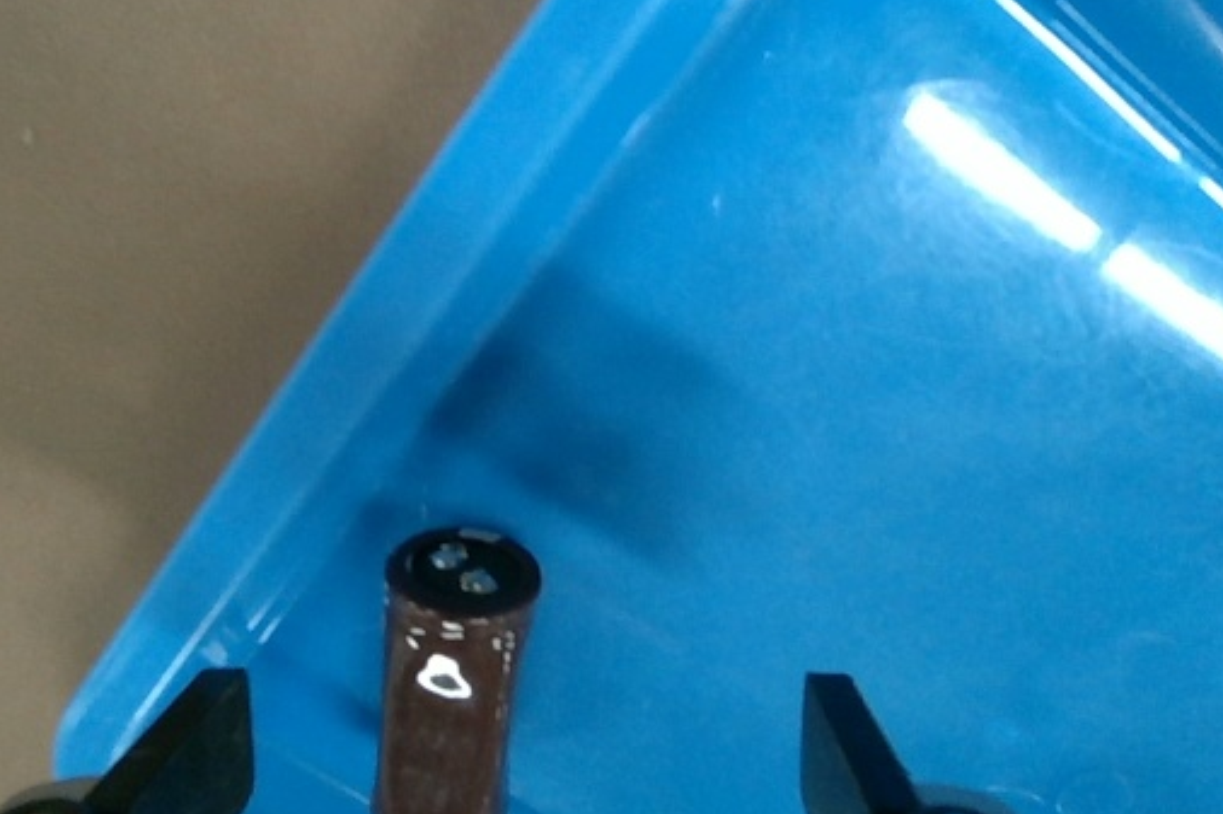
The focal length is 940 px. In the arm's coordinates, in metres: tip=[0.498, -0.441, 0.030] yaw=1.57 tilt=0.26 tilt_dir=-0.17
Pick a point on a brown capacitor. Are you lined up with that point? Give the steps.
Brown capacitor: at (450, 708)
Where the gripper would land: (542, 613)
Gap right in the picture ≈ -0.014 m
Gap up in the picture ≈ -0.001 m
Picture right, in the arm's axes = (cos(yaw), sin(yaw)) = (cos(1.57), sin(1.57)) = (0.001, 1.000)
Picture up, in the arm's axes = (-sin(yaw), cos(yaw)) = (-1.000, 0.001)
Move = gap right × picture right + gap up × picture up = -0.014 × (0.001, 1.000) + (-0.001) × (-1.000, 0.001) = (0.001, -0.014) m
Goal = tip + move = (0.498, -0.441) + (0.001, -0.014) = (0.499, -0.455) m
Length of the move = √(0.001² + (-0.014)²) = 0.014 m
Lined up (within 0.02 m)? 0.014 < 0.02, so yes
